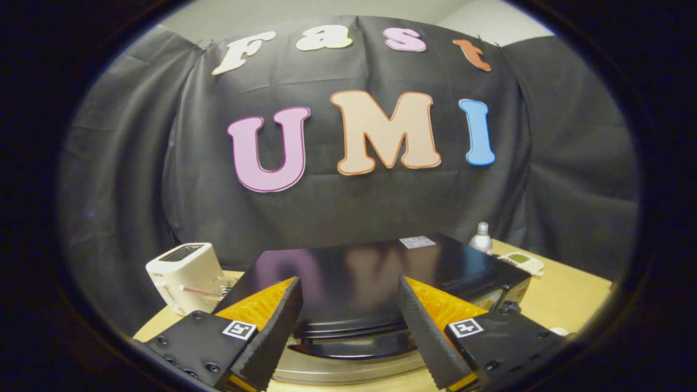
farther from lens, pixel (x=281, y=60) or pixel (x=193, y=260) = pixel (x=281, y=60)
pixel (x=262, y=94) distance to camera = 55.9 cm
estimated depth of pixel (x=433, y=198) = 62.2 cm
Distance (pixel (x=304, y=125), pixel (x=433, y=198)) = 49.6 cm
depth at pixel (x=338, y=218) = 60.4 cm
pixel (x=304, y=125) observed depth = 57.0 cm
